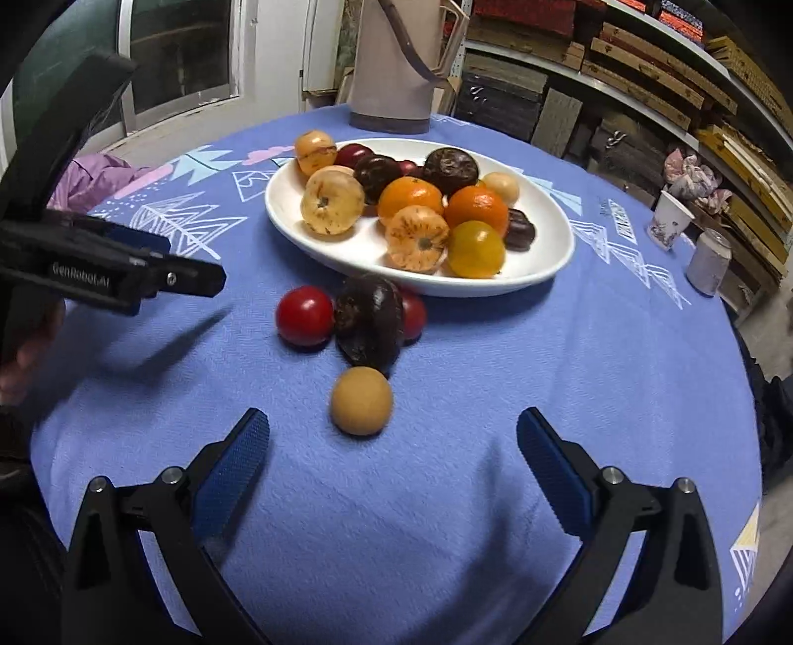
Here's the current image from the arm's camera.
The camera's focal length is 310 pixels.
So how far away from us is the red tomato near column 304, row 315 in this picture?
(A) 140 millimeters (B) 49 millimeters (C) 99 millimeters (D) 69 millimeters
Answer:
(A) 140 millimeters
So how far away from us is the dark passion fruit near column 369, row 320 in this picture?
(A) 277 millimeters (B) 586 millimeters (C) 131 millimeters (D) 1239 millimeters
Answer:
(C) 131 millimeters
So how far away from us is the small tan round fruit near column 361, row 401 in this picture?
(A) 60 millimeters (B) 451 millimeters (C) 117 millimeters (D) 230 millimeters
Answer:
(C) 117 millimeters
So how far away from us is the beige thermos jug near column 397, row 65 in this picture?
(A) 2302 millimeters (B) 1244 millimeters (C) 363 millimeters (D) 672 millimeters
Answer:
(C) 363 millimeters
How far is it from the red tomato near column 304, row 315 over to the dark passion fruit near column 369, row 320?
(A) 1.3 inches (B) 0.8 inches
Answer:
(A) 1.3 inches
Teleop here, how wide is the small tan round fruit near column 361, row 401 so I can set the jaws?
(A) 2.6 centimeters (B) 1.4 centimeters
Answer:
(A) 2.6 centimeters
